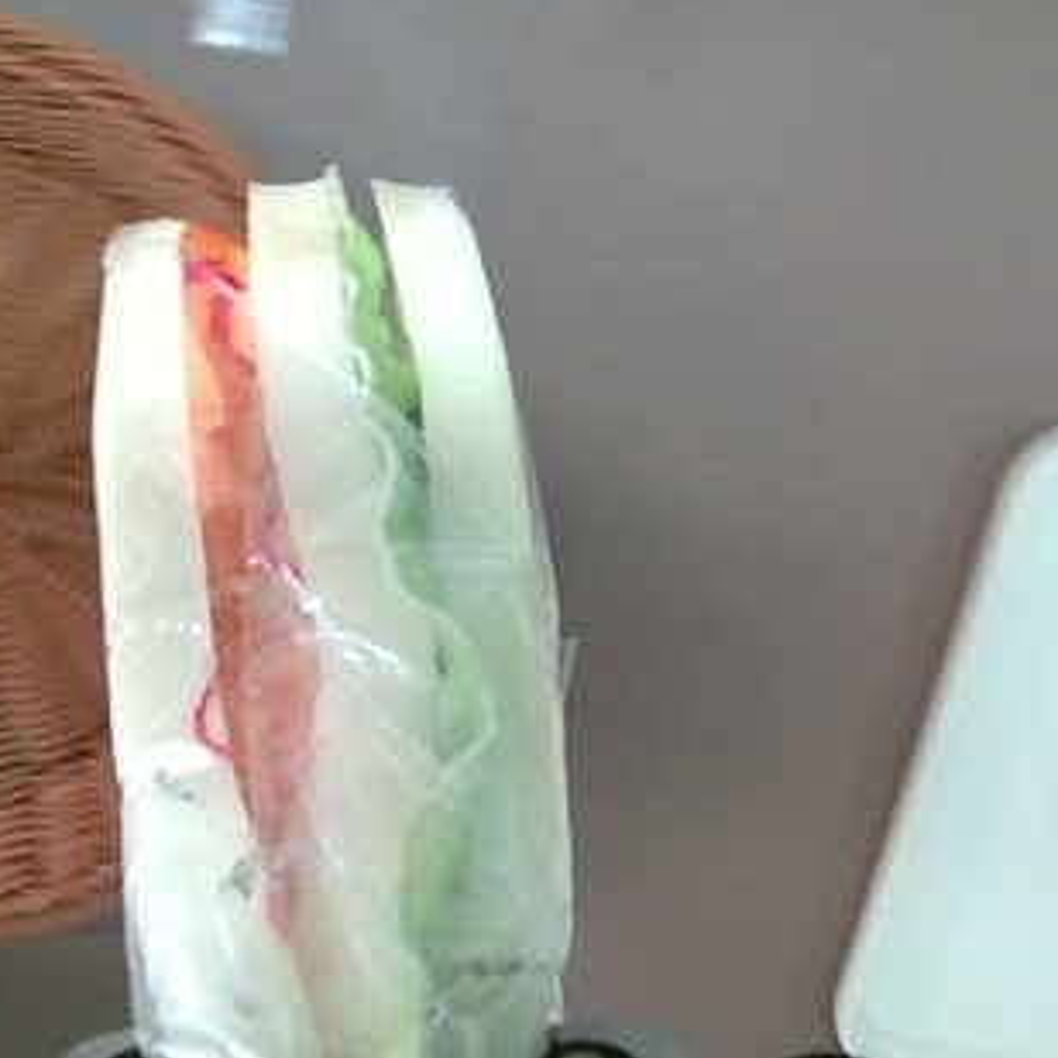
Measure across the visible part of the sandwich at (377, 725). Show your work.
Physical size ≈ 4.5 cm
Edge pixels: (111, 741), (560, 715)
Apparent size = sqrt((560 - 111)^2 + (741 - 715)^2) = 450 px
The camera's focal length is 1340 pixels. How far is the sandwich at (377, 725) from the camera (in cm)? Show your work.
Distance = focal length * physical size / apparent size = 1340 * 4.5 / 450 = 13.4 cm
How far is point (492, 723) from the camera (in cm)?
13.3
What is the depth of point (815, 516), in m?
0.480
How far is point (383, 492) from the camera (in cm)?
14.2
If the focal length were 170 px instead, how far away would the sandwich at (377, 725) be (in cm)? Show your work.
Distance = focal length * physical size / apparent size = 170 * 4.5 / 450 = 1.7 cm
